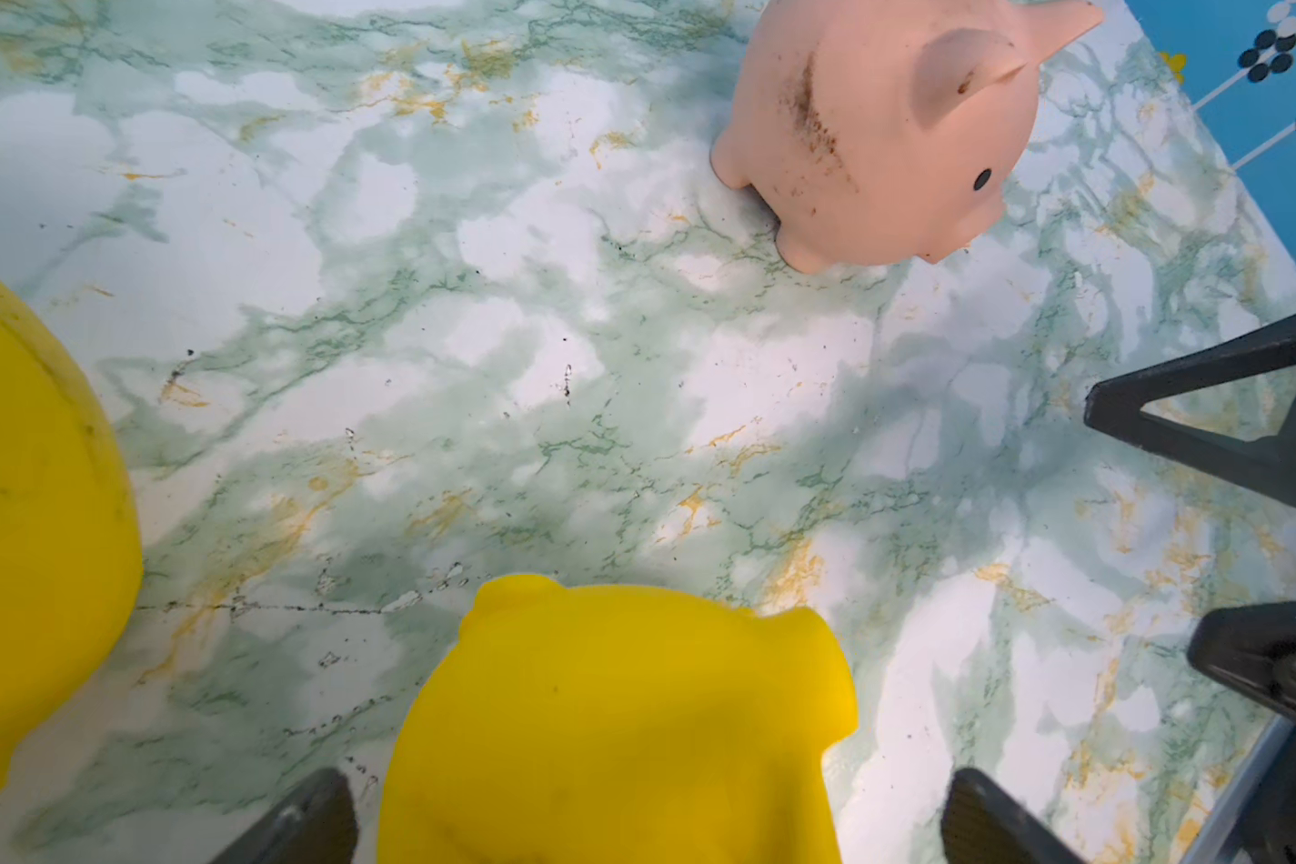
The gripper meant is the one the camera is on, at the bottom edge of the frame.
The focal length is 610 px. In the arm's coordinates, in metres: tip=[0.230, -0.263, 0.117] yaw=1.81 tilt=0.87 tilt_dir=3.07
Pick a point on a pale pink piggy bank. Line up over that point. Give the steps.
Pale pink piggy bank: pixel (883, 117)
Where the gripper would land: (519, 749)
Offset right in the picture ~ 0.097 m
Offset up in the picture ~ 0.186 m
Picture right, in the arm's axes = (cos(yaw), sin(yaw)) = (cos(1.81), sin(1.81)) = (-0.237, 0.972)
Picture up, in the arm's axes = (-sin(yaw), cos(yaw)) = (-0.972, -0.237)
Move = offset right * picture right + offset up * picture up = 0.097 * (-0.237, 0.972) + 0.186 * (-0.972, -0.237) = (-0.204, 0.050) m
Target = tip + move = (0.230, -0.263) + (-0.204, 0.050) = (0.026, -0.213) m
Distance to move = sqrt((-0.204)**2 + 0.050**2) = 0.210 m
Already lined up (within 0.02 m)? 0.210 >= 0.02, so no
